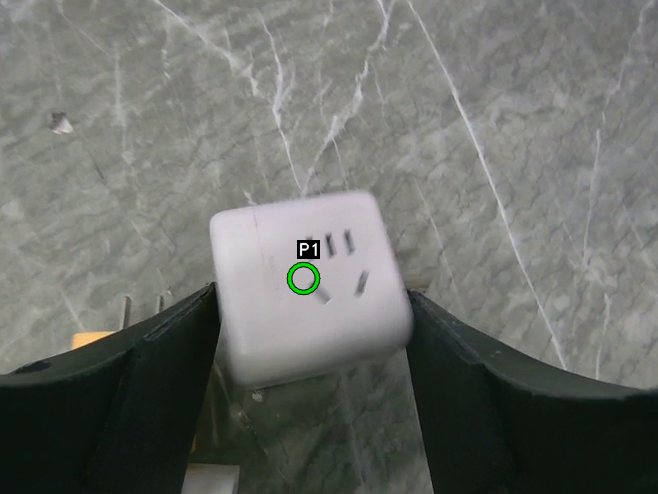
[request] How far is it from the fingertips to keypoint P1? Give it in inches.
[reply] roughly 1.1 in
